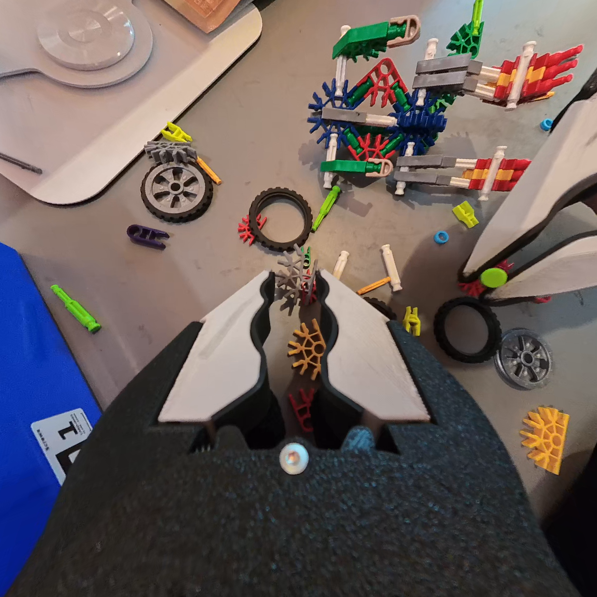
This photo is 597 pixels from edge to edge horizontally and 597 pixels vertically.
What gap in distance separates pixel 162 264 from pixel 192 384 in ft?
0.390

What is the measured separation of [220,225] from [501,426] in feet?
0.751

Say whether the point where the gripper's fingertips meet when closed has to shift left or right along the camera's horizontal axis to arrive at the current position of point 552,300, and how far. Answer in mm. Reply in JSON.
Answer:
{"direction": "right", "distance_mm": 186}

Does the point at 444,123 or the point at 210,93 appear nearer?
the point at 444,123

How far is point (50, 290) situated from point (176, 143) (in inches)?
4.91

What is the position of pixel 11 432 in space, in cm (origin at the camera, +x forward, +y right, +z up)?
(8.2, -9.4, -4.4)

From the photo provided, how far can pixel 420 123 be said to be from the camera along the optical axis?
0.158m

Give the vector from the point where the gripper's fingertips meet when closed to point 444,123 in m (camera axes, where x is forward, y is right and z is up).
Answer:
(0.007, 0.093, 0.096)

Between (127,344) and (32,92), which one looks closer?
(127,344)

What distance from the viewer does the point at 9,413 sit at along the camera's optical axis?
0.086m

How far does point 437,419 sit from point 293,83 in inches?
9.74

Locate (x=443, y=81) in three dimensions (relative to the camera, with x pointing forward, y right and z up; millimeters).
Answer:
(152, 88, 131)

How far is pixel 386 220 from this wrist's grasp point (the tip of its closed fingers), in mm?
84

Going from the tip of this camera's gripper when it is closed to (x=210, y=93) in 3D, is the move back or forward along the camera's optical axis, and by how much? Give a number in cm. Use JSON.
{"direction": "forward", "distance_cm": 4.0}

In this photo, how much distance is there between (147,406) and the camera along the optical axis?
6.5cm

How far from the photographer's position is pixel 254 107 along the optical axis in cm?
19.2

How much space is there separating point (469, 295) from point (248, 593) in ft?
0.645

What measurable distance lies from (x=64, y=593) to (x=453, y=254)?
22.2cm

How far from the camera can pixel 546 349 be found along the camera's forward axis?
0.559ft

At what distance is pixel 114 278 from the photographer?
6.24 inches

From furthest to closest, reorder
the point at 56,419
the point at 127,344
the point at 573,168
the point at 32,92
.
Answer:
the point at 32,92 → the point at 127,344 → the point at 56,419 → the point at 573,168

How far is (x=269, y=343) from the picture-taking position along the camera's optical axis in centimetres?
16.0

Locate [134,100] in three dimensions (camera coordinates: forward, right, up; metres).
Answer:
(0.180, -0.118, 0.142)

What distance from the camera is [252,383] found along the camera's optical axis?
0.071 metres

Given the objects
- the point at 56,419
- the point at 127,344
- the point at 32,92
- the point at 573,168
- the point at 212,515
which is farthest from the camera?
the point at 32,92

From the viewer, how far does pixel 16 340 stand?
0.110 m

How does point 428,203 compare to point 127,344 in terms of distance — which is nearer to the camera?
point 127,344
